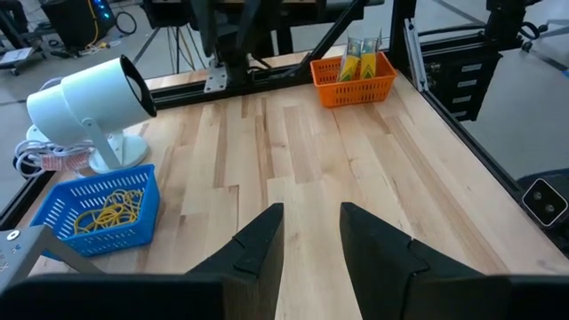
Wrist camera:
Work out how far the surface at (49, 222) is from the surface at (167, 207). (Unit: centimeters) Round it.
15 cm.
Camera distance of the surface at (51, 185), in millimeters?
509 mm.
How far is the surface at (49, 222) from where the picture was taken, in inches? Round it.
15 in.
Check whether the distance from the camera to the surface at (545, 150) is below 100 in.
Yes.
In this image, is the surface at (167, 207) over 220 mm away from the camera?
Yes.
